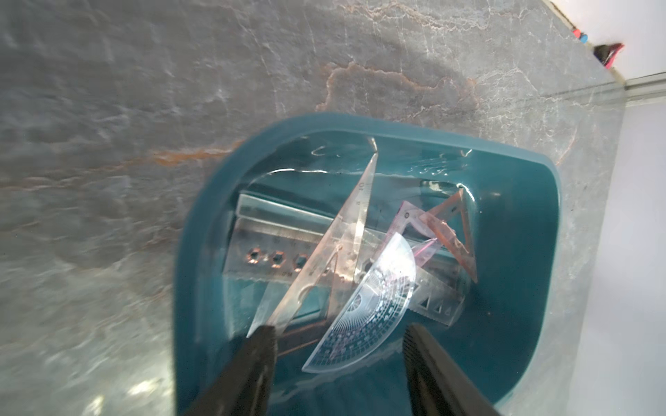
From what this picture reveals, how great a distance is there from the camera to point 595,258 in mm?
457

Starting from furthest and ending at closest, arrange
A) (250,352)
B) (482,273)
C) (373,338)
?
(482,273) > (373,338) > (250,352)

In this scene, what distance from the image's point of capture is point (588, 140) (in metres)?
0.358

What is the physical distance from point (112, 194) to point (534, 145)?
0.380 m

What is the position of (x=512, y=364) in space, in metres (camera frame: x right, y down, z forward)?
(0.140, 0.117, 0.183)

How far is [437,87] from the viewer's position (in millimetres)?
187

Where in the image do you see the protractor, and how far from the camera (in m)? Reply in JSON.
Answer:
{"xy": [375, 299], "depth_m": 0.167}

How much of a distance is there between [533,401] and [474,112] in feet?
1.556

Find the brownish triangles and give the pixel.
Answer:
(453,231)

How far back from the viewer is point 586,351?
0.481 metres

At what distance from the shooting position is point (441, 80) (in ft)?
0.618

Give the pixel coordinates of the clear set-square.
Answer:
[355, 216]

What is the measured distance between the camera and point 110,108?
97 mm

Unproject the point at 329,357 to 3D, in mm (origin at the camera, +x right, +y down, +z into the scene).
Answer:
(-3, 98, 160)

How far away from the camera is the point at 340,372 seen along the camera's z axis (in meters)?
0.164

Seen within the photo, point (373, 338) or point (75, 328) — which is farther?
point (373, 338)

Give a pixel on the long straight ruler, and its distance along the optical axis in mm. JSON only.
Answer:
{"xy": [288, 231], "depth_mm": 136}

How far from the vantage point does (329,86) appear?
143mm

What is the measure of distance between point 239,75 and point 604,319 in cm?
72.4

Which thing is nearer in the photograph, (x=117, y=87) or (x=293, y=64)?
(x=117, y=87)

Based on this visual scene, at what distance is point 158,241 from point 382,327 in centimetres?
15.4
